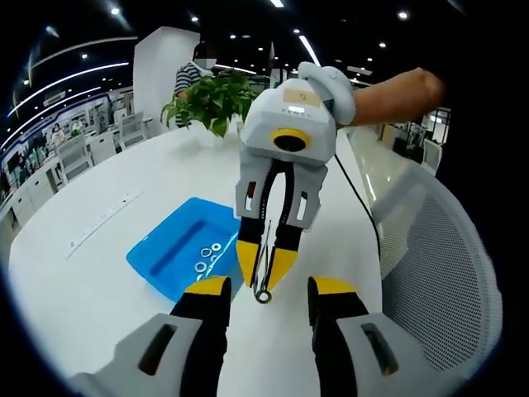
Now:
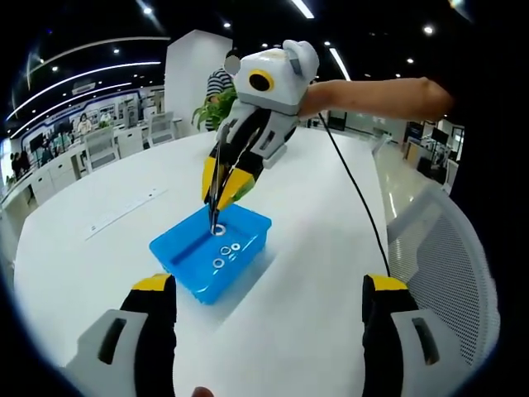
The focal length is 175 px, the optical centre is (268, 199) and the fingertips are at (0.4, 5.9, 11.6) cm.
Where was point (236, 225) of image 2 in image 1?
[215, 223]
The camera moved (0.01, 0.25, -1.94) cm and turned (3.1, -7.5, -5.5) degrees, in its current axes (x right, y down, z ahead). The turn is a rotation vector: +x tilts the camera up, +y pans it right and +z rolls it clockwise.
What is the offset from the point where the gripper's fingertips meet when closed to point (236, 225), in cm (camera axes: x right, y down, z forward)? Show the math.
In image 1: (215, 223)
Lens distortion: small
Without the rotation = (215, 223) rotated by (-3.1, 7.5, 5.5) degrees = (236, 228)
Shift in y = 228 - 225 = 3 px, too small to triangulate
Estimated depth ≈ 32.4 cm
Right of the camera = (x - centre x) · depth / focal length = (236 - 268) · 32.4 / 175 = -5.9 cm
Down from the camera = (y - centre y) · depth / focal length = (225 - 199) · 32.4 / 175 = 4.8 cm
From the fingertips = (right, down, depth) - fingertips = (-5.9, 4.8, 32.4) - (0.4, 5.9, 11.6) = (-6.3, -1.1, 20.8) cm
If I closed now, would that point be between the fingertips? no
